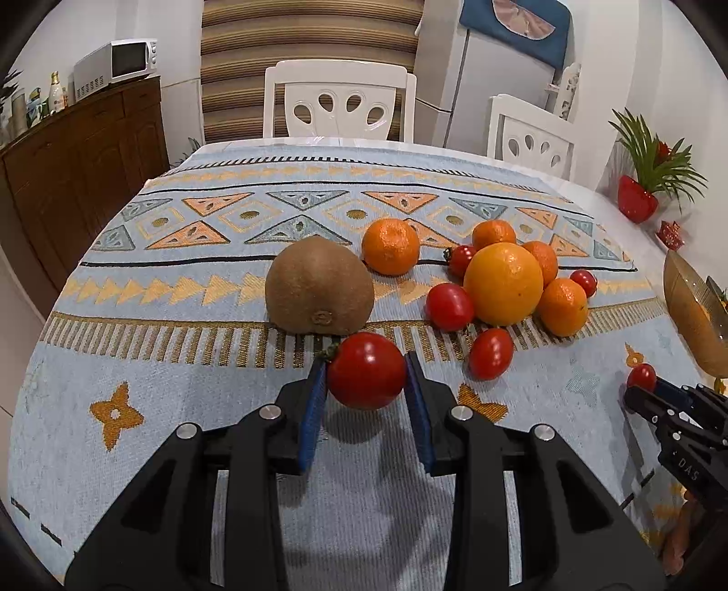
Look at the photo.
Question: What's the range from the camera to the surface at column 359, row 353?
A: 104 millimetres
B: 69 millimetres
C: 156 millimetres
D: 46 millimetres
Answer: A

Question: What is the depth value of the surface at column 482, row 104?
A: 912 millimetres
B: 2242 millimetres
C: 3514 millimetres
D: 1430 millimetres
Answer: A

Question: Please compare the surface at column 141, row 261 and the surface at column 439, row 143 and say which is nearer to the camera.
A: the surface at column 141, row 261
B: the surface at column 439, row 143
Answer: A

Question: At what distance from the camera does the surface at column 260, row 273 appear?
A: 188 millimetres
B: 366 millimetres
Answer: A

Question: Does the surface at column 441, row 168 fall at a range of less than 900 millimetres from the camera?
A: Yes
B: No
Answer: A

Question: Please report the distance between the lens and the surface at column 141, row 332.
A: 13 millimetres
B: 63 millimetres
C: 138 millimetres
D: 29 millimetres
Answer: C

